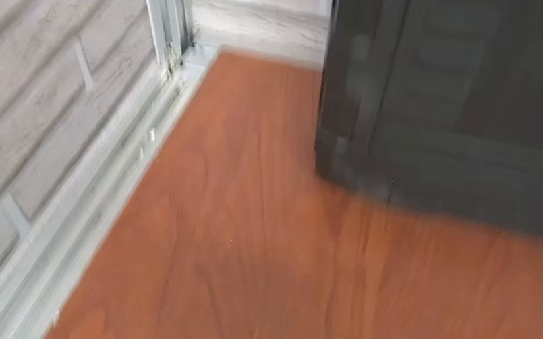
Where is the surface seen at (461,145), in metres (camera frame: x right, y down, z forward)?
(0.106, -0.013, 0.274)

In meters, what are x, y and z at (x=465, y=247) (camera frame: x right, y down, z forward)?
(0.126, 0.049, 0.319)

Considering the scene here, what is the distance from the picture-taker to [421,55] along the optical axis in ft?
0.793

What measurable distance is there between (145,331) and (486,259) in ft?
0.738

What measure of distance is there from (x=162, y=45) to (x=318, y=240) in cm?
26.3

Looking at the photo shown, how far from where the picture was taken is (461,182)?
0.294m

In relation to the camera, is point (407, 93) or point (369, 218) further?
point (369, 218)

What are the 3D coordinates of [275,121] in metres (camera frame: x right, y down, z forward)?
(0.001, -0.038, 0.393)

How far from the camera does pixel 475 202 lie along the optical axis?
0.993 feet

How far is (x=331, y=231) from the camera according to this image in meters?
0.324

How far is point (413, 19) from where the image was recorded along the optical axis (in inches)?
9.10

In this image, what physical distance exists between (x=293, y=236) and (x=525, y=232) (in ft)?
0.505

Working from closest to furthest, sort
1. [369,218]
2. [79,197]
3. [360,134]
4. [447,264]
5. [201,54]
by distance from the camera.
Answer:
[360,134]
[447,264]
[369,218]
[79,197]
[201,54]

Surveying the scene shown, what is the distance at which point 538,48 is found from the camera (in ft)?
0.736

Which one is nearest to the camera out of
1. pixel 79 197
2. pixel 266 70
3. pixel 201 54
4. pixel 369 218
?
pixel 369 218

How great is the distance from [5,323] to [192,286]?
0.450 feet

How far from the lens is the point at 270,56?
44.9cm

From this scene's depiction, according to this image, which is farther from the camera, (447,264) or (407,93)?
(447,264)

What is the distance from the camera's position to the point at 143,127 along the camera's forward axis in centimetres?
41.2

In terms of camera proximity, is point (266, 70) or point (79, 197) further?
point (266, 70)

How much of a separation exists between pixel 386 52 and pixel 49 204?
0.281 metres

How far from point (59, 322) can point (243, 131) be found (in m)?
0.199

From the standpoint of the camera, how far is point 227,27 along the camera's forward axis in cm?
47.1
